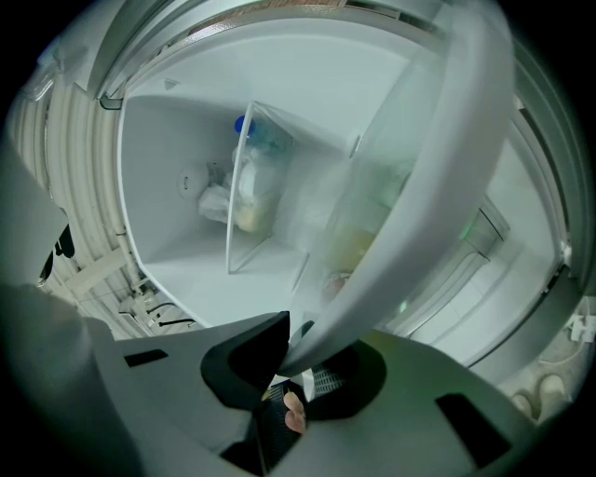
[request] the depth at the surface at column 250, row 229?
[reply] About 44.1 centimeters.
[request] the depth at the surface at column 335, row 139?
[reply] About 29.3 centimeters.
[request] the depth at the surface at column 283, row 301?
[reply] About 36.2 centimeters.
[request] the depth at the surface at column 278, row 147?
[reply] About 36.2 centimeters.
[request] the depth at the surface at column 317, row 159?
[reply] About 44.8 centimeters.
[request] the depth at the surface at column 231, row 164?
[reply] About 47.1 centimeters.
